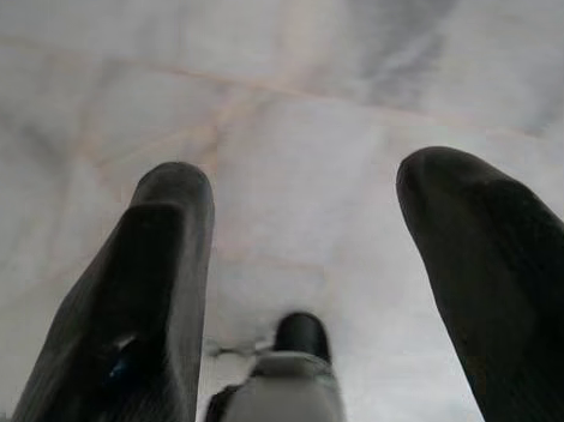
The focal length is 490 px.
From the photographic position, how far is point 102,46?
28.82 inches

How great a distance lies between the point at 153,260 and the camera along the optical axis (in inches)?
2.46

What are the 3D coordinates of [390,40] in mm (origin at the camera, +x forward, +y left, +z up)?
(653, -148, 233)

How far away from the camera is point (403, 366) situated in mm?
588

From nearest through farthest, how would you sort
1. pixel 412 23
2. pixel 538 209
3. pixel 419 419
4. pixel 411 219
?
pixel 538 209
pixel 411 219
pixel 419 419
pixel 412 23

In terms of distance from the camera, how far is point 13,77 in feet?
2.430

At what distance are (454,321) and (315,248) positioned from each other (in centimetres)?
53.5

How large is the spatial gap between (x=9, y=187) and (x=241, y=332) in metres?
0.422

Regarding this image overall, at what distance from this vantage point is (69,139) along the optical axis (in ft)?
2.322

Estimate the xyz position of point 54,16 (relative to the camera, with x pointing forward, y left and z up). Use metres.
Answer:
(0.746, 0.371, 0.317)

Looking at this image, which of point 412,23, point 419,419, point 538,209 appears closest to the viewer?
point 538,209

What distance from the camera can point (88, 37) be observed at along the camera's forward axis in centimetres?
73.7

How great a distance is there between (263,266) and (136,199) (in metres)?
0.549

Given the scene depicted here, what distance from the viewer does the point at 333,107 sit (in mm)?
642

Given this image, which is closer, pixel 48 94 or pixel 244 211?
pixel 244 211

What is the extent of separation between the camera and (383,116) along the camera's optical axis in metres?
0.633

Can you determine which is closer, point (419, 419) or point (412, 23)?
point (419, 419)

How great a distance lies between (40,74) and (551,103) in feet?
2.444

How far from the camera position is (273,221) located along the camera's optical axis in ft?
2.063

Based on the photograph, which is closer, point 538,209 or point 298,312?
point 538,209

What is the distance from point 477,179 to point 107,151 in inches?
26.51

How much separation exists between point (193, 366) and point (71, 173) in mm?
689

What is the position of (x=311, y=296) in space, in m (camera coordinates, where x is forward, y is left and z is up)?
(0.611, -0.036, -0.106)
